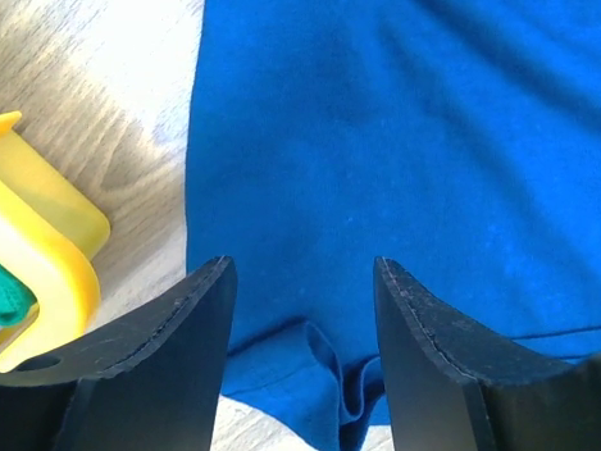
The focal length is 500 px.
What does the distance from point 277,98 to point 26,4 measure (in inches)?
3.48

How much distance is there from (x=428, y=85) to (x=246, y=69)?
6.3cm

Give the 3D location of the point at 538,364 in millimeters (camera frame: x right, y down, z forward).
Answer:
(33, 20, 69)

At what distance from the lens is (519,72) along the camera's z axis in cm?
16.8

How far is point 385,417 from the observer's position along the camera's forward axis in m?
0.216

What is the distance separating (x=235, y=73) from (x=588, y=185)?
13.5 cm

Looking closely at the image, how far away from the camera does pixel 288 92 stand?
17.3cm

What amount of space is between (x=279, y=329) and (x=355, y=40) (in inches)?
4.51

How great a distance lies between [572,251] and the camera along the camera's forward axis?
0.190 m

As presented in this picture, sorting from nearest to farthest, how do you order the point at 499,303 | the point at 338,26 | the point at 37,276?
the point at 37,276 → the point at 338,26 → the point at 499,303

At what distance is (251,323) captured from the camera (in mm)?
204

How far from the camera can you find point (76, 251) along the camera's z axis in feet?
0.459

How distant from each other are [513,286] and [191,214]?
12.9cm

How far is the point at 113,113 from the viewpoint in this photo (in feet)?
0.587

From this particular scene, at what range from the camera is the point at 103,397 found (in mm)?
65

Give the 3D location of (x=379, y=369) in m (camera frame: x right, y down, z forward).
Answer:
(0.033, 0.060, 0.209)

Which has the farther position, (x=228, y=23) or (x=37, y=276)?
(x=228, y=23)

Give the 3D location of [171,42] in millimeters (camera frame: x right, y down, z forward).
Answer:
(-44, -62, 170)

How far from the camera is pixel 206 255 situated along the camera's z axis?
0.642 ft

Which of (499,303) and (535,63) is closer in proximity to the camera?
(535,63)

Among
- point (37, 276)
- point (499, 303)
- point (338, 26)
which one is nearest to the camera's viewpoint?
point (37, 276)

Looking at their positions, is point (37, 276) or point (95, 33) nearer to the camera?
point (37, 276)

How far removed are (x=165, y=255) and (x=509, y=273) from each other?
135 millimetres
